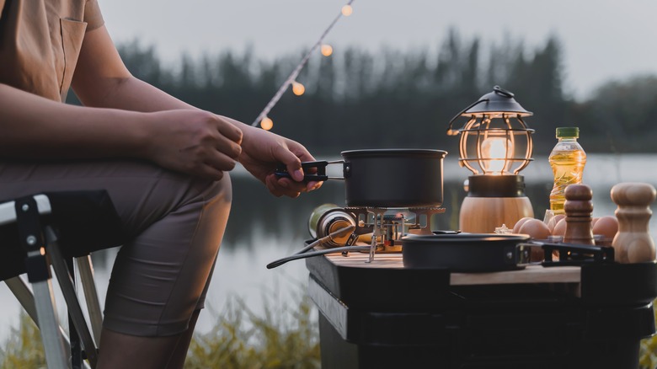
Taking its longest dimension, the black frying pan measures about 0.23 meters.
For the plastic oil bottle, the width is 0.05 meters.
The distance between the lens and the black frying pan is 1.14 meters.
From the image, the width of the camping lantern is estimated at 0.11 meters.
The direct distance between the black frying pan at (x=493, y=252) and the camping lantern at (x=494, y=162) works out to 0.62 meters.
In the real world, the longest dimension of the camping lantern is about 0.24 meters.
